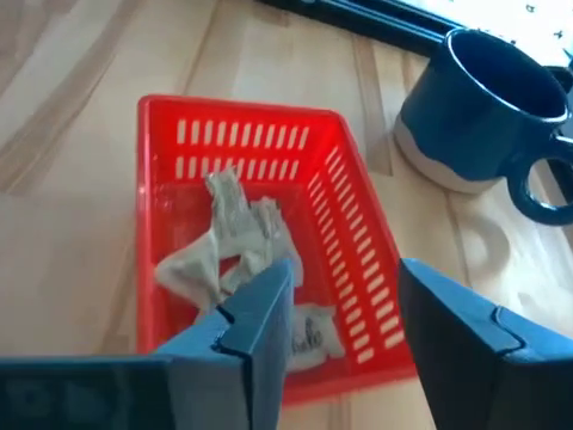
Distance from the claw tips to the red latticed bin at (x=332, y=227) is estimated at 11.9 cm.
